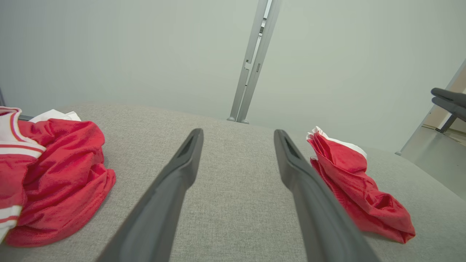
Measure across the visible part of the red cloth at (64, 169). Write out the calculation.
Physical size ~ 13.5 cm
Edges: (57, 240), (70, 120)
Apparent size = sqrt((70 - 57)**2 + (240 - 120)**2) = 121 px
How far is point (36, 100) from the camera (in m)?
0.724
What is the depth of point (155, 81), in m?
0.733
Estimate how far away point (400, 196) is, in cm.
36.3
